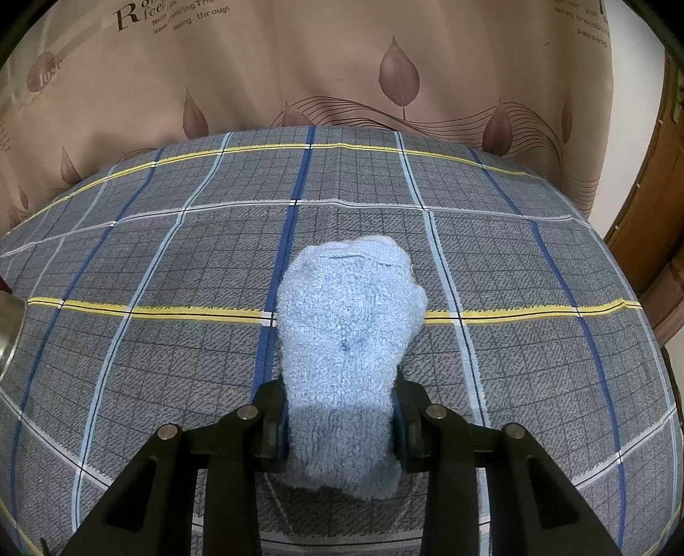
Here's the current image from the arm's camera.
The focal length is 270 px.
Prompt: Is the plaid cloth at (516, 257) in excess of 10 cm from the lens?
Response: Yes.

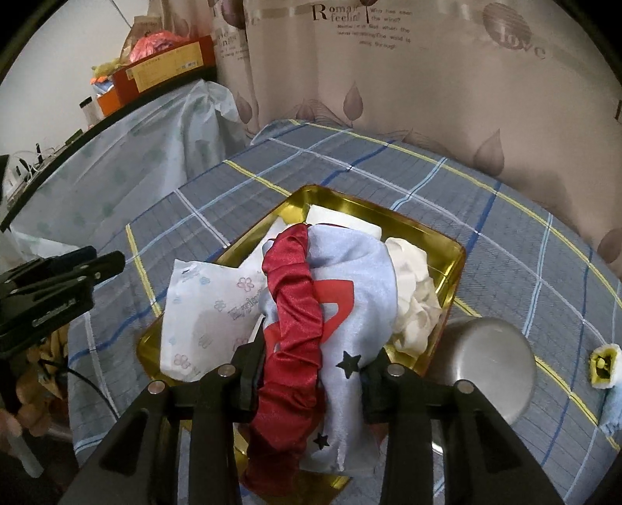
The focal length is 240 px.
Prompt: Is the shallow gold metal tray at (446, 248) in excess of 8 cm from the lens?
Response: Yes.

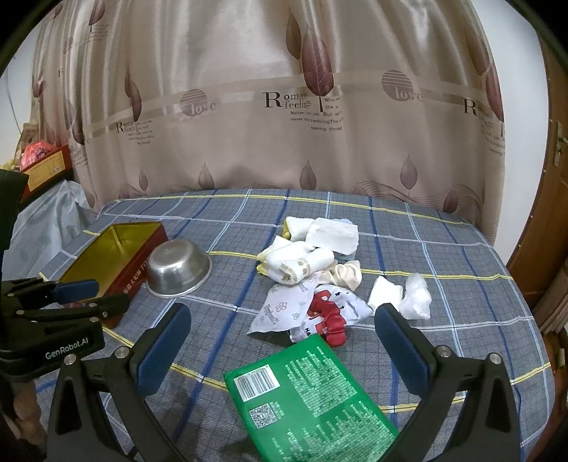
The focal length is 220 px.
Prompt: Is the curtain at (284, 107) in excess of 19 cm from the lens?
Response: Yes.

